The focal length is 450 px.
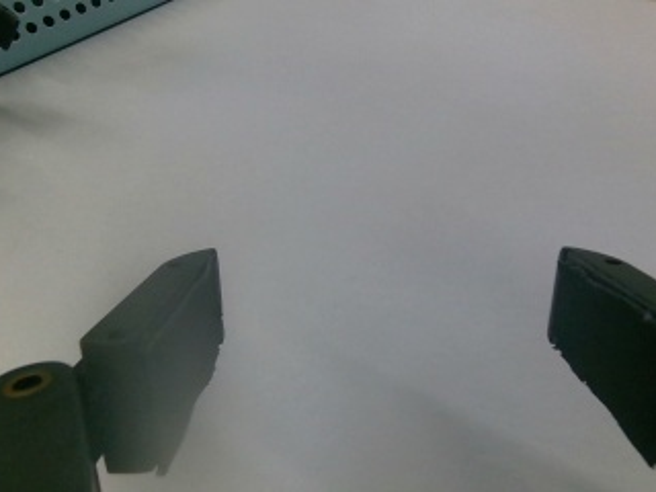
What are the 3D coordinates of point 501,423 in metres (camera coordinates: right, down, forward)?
(0.054, 0.056, 0.137)

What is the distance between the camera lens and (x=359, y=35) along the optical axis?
1.114 feet

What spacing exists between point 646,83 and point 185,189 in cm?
27.0

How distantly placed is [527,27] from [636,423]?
322mm

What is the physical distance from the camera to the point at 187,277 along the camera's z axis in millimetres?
86

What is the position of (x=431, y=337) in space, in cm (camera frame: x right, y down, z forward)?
(3.8, 3.3, 16.1)

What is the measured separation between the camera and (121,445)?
2.71 inches

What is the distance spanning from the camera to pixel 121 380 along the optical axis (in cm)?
6.6

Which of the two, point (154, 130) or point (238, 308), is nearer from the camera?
point (238, 308)

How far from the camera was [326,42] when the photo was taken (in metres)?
0.339

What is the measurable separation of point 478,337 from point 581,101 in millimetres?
170

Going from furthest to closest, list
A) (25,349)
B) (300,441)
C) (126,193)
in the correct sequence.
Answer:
(126,193) → (25,349) → (300,441)

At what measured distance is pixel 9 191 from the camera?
25.7 centimetres

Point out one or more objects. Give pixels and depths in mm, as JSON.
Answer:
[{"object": "basket", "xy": [35, 35], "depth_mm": 374}]

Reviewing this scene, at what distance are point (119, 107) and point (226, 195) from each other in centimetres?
13.8

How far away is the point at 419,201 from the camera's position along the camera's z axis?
20.9cm

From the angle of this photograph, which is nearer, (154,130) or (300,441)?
(300,441)

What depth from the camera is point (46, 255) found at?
0.218 metres
